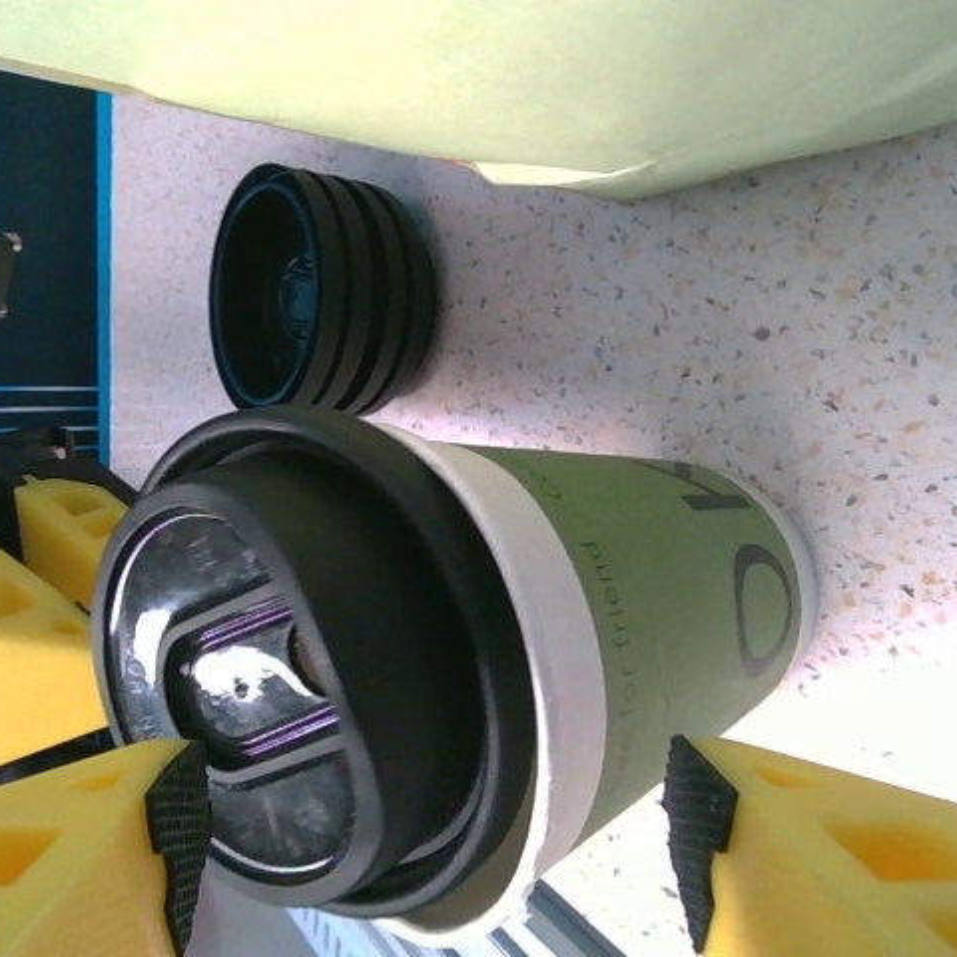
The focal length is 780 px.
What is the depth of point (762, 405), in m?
0.190
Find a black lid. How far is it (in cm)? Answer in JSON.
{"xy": [308, 617], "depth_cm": 10.1}
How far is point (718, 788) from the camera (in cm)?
7.8
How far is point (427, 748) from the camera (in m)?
0.105
